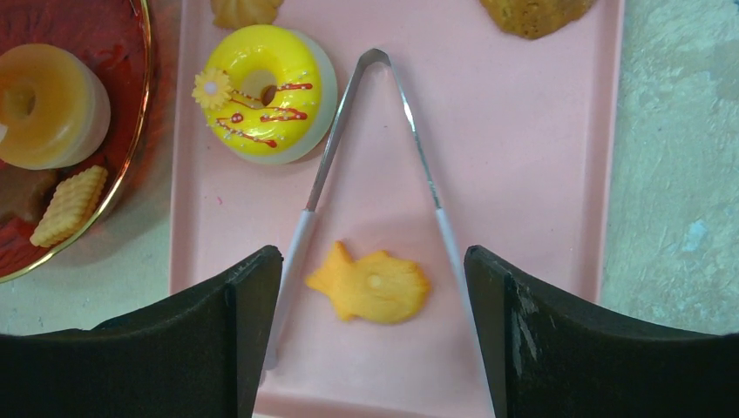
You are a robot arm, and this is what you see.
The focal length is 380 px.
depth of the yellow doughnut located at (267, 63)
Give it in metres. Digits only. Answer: 0.179
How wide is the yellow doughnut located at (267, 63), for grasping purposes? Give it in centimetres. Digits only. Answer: 6.6
